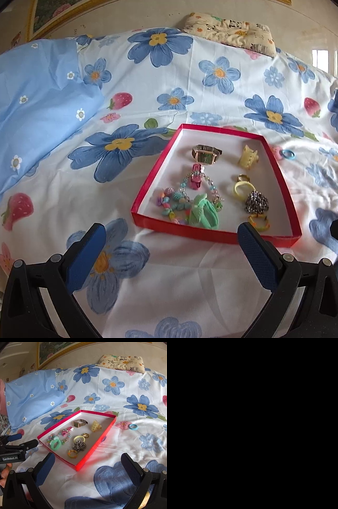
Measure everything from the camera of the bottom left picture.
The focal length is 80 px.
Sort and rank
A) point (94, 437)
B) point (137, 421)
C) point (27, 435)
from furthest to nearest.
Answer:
point (27, 435) > point (137, 421) > point (94, 437)

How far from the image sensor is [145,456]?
0.516ft

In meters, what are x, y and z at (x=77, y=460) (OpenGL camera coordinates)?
(-0.017, -0.093, -0.195)

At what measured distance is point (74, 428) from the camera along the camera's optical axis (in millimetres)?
345

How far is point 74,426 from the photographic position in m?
0.356

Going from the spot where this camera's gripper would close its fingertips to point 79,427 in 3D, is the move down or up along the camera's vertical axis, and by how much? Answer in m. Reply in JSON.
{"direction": "up", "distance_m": 0.035}

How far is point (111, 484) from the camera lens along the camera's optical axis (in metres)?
0.111

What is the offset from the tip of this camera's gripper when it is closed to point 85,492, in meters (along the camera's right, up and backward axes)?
(-0.005, -0.080, 0.020)

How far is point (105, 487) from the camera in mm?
107

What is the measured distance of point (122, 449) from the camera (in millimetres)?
200

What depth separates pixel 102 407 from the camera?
55.1 cm

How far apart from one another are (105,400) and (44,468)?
638 mm

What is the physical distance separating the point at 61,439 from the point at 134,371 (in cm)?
75.3

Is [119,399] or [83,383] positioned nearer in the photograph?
[119,399]

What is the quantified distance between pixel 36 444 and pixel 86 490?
0.152 metres

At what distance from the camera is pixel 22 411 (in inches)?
22.33

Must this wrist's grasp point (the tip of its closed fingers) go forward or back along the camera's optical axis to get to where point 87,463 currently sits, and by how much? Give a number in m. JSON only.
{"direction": "forward", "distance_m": 0.055}

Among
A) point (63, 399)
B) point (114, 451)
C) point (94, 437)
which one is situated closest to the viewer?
point (114, 451)

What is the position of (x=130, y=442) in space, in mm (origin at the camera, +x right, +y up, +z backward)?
(155, -56, -227)

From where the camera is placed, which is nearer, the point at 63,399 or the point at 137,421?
the point at 137,421

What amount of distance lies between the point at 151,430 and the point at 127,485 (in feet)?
0.907

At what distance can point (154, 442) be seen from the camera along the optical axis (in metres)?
0.196

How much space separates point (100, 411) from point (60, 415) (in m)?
0.281

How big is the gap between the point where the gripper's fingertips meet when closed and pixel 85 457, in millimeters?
58

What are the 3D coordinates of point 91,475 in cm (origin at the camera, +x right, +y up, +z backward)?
(1.7, -10.7, -14.4)

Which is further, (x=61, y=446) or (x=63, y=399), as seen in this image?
(x=63, y=399)

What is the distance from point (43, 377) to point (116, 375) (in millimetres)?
848
